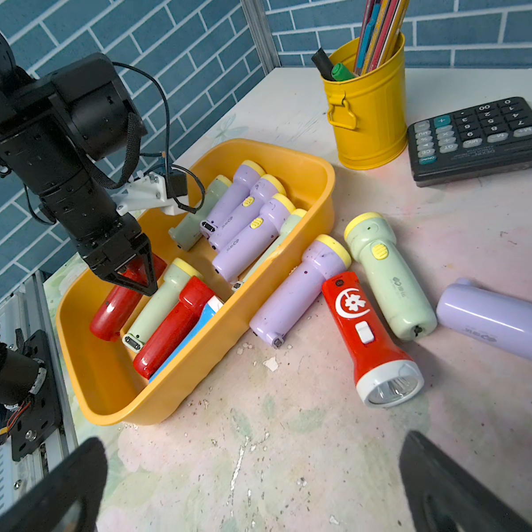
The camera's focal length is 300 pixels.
**If the image is turned a quarter turn clockwise, does the red flashlight at (x=194, y=296) end up lower or higher than the gripped pale green flashlight at (x=369, y=235)?
A) lower B) higher**
B) higher

**To grab the gripped pale green flashlight at (x=369, y=235) from the side while staying clear of the red flashlight at (x=194, y=296), approach from its left or right side, camera's view?
A) left B) right**
B) right

